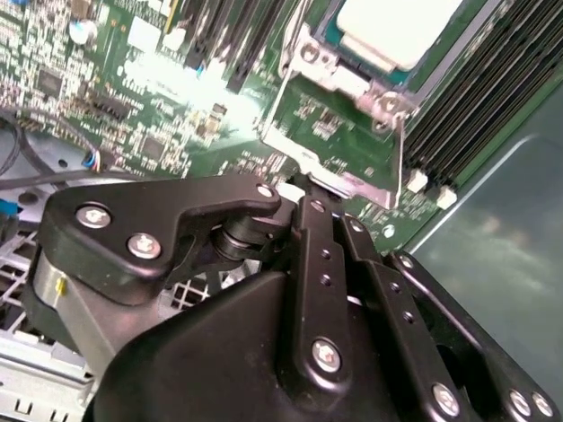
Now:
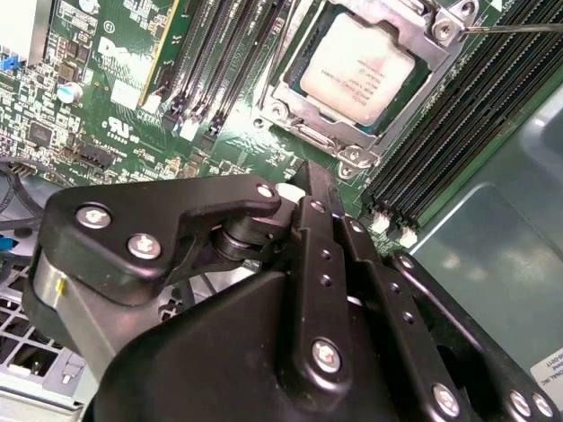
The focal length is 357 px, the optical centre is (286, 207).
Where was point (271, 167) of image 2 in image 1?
[299, 120]
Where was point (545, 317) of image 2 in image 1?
out of view
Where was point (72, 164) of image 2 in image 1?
[83, 118]
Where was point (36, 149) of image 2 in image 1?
[44, 100]
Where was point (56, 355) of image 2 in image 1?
hidden
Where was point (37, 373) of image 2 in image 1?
[45, 342]
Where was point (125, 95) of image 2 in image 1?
[143, 36]
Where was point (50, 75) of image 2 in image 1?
[62, 13]
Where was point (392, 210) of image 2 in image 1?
[430, 167]
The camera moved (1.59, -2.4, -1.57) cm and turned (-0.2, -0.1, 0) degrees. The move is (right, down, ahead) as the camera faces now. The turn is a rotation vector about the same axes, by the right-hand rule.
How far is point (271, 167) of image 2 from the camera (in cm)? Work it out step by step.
In image 1: (299, 120)
Lens distortion: small
Corrected for the turn = (299, 120) rotated by (0.2, 0.1, 0) degrees = (300, 119)
Shift in y = 119 - 167 = -48 px
Pixels from centre = 119 - 207 = -88 px
Depth = (focal length * move down - pixels from centre * move ahead) / shift = (357 * (-2.4) - (-88) * (-1.57)) / (-48) = (-856.8 - 138.16) / (-48) = -994.96 / (-48) = 20.7 cm
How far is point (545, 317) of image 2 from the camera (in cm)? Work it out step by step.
In image 1: out of view, so can't triangulate
Depth ≈ 13.4 cm
